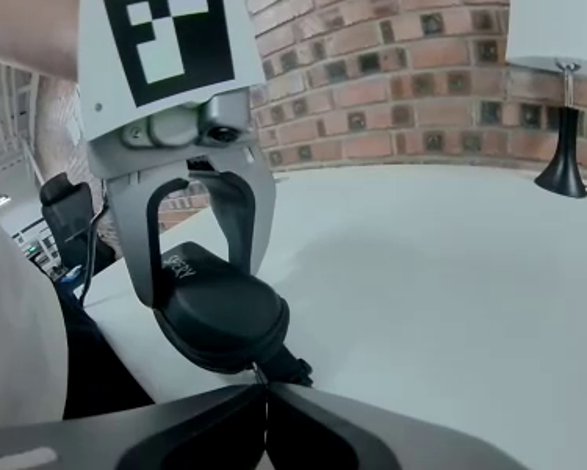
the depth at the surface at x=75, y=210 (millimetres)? about 1264 mm
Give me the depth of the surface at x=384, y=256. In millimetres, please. about 226 mm
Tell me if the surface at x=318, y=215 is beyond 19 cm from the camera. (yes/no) yes
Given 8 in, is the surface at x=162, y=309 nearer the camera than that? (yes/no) yes
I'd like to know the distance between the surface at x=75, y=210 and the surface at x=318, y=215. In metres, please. about 1.789 m
